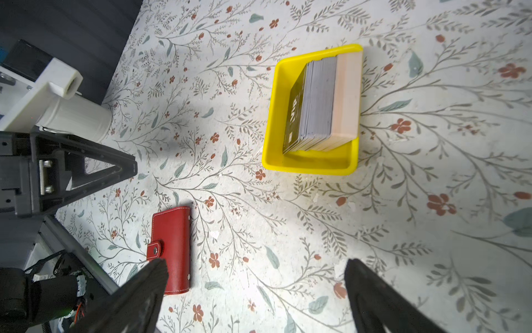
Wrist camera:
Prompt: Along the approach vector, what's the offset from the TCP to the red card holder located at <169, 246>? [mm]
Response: Estimated 119 millimeters.

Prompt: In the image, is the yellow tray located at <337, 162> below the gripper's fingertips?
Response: No.

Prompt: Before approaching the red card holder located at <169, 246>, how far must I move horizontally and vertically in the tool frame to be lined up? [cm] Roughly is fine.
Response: It's 12 centimeters to the left and 12 centimeters down.

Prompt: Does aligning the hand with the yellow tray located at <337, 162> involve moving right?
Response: yes

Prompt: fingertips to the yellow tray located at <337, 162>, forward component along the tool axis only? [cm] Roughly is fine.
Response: 12 centimeters along the approach axis.

